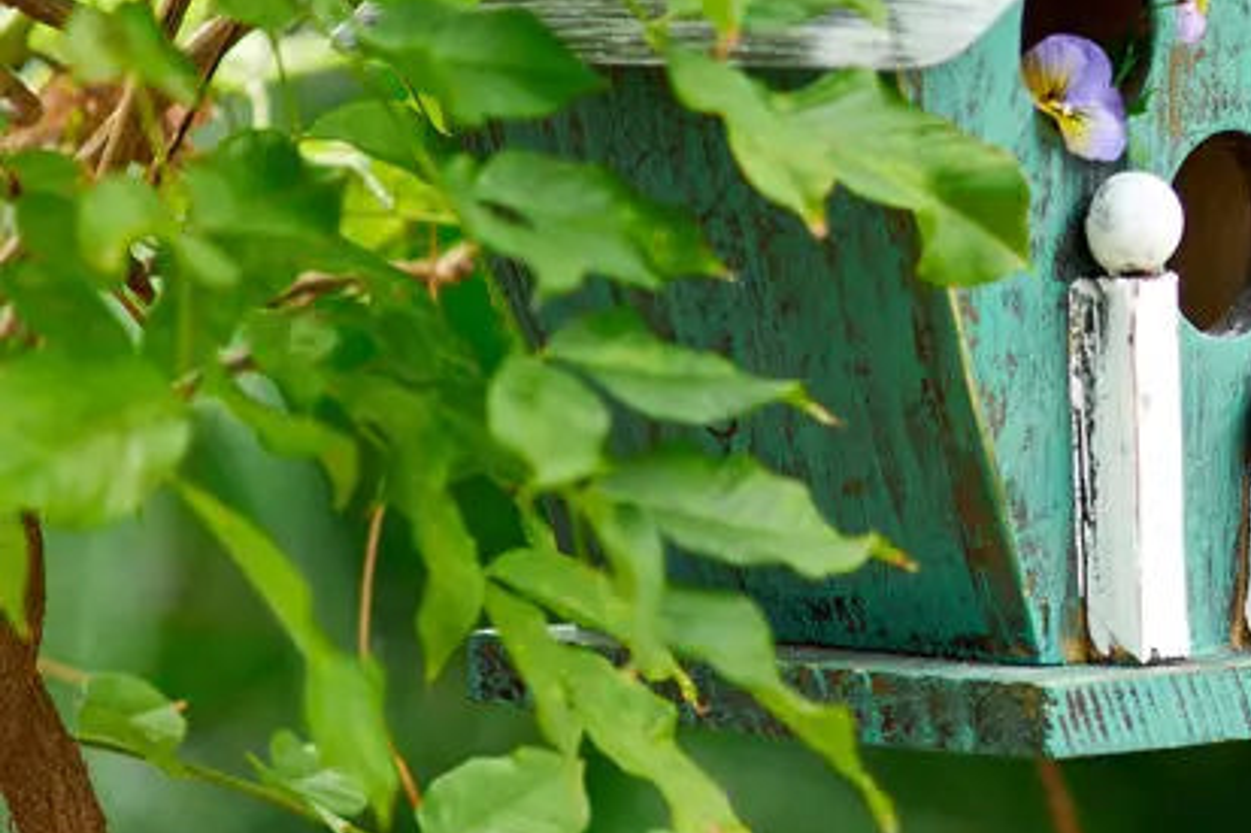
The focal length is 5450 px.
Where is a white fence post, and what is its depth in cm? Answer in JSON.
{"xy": [1131, 425], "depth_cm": 86.4}
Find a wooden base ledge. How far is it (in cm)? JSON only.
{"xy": [1098, 695], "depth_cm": 83.4}
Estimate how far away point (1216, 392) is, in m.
0.908
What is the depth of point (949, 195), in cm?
72.8
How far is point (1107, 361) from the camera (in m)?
0.867
